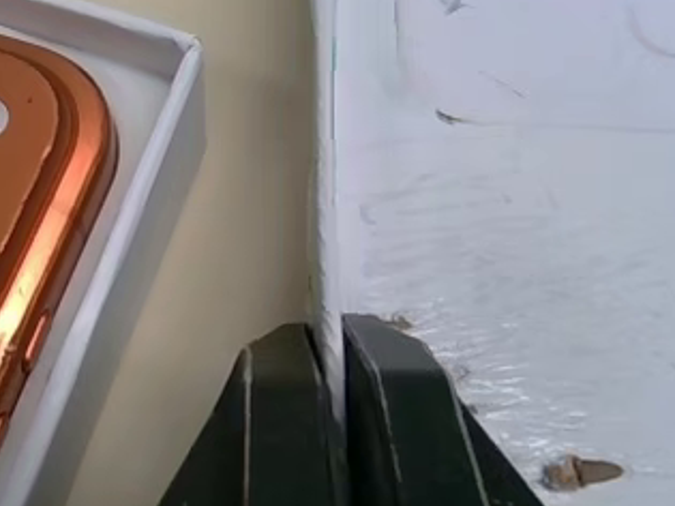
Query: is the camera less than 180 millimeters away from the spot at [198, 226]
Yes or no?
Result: Yes.
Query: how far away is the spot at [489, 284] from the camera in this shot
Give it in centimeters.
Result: It's about 11.8 centimeters away.
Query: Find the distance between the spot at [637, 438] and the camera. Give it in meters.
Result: It's about 0.111 meters away.
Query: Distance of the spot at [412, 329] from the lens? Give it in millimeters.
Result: It's about 114 millimeters away.
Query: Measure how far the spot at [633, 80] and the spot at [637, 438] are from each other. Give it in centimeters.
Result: Straight line: 5.7 centimeters.
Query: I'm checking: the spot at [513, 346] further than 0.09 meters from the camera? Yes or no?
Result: Yes.
